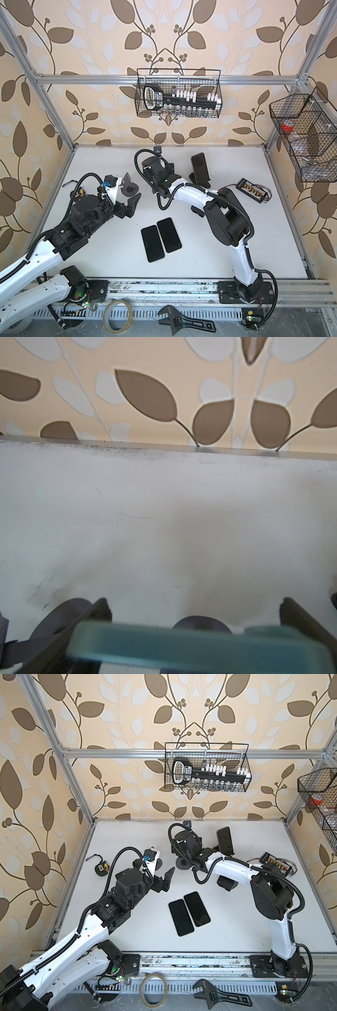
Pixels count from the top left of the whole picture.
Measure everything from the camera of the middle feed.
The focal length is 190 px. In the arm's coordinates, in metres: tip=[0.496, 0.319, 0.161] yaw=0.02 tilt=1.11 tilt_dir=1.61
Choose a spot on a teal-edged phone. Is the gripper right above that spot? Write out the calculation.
Teal-edged phone: at (196, 646)
Where the gripper would land: (199, 631)
Error right in the picture: about 0.003 m
Error up in the picture: about -0.015 m
Picture right, in the arm's axes = (cos(yaw), sin(yaw)) = (cos(0.02), sin(0.02)) = (1.000, 0.020)
Picture up, in the arm's axes = (-sin(yaw), cos(yaw)) = (-0.020, 1.000)
Move = error right * picture right + error up * picture up = 0.003 * (1.000, 0.020) + (-0.015) * (-0.020, 1.000) = (0.003, -0.015) m
New position = tip + move = (0.496, 0.319) + (0.003, -0.015) = (0.499, 0.304) m
Distance to move = sqrt(0.003^2 + (-0.015)^2) = 0.015 m
Lined up (within 0.02 m)? 0.015 < 0.02, so yes
